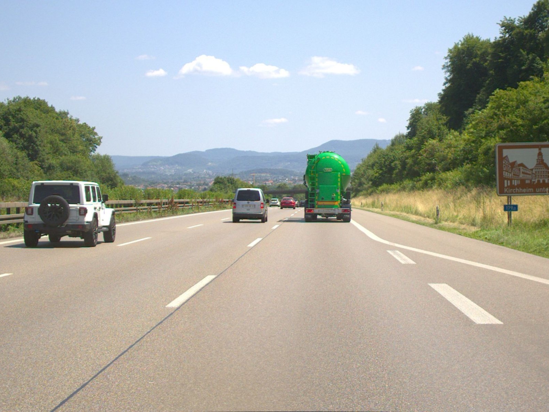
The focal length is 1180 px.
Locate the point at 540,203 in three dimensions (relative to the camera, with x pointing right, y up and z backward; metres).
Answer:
(11.40, 0.09, -50.22)

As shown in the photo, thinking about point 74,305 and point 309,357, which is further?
point 74,305

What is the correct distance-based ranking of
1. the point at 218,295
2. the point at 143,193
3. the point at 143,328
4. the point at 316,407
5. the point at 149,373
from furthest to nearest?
1. the point at 143,193
2. the point at 218,295
3. the point at 143,328
4. the point at 149,373
5. the point at 316,407

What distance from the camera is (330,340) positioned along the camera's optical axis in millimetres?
12217

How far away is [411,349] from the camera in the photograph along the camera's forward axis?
11475 millimetres

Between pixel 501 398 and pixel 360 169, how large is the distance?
55.0m

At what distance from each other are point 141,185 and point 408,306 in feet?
181

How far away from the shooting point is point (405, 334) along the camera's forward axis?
1270 centimetres

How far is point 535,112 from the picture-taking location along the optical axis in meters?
69.3

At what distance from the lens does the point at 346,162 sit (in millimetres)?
63280

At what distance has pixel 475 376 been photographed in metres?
9.79

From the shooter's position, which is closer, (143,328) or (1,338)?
(1,338)

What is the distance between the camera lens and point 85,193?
30907 millimetres

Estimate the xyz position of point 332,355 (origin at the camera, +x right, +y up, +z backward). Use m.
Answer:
(0.55, -1.40, -11.10)

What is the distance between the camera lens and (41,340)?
1215cm

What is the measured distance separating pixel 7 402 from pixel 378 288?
431 inches

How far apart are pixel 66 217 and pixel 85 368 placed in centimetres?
2016

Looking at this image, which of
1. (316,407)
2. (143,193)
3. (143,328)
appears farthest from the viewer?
(143,193)

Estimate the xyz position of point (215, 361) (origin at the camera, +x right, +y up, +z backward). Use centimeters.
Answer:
(-53, -139, -1058)

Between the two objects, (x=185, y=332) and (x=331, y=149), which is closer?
(x=185, y=332)

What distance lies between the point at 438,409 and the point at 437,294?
9694mm

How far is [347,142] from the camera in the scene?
63.3 metres

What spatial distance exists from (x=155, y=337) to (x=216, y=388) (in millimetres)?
3402
